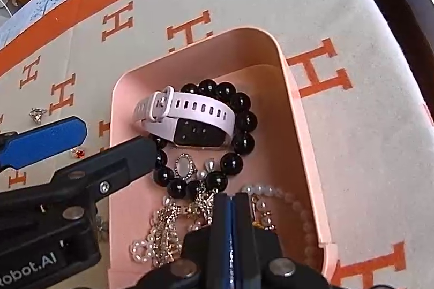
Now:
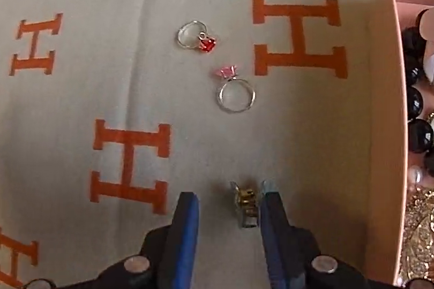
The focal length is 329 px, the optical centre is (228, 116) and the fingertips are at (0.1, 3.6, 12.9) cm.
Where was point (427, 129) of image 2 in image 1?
[165, 171]
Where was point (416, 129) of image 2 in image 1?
[157, 173]
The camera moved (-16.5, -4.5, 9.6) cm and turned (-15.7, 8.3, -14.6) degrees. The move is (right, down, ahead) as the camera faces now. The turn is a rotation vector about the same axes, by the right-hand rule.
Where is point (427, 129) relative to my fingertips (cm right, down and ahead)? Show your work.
Match in image 1: (165, 171)
Lens distortion: too large to triangulate
Depth by eye ~ 12.3 cm
Right of the camera ~ 8.6 cm
Down from the camera ~ 0.5 cm
Offset = (right, down, depth) - fingertips = (8.6, 0.5, 12.3) - (0.1, 3.6, 12.9) = (8.5, -3.1, -0.6) cm
Between the fingers? no
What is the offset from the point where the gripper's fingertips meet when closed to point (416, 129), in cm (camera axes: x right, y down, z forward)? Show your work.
Match in image 1: (157, 173)
Lens distortion: too large to triangulate
Depth by eye ~ 12.4 cm
Right of the camera ~ 8.1 cm
Down from the camera ~ 0.5 cm
Offset = (right, down, depth) - fingertips = (8.1, 0.5, 12.4) - (0.1, 3.6, 12.9) = (8.0, -3.1, -0.5) cm
Between the fingers? no
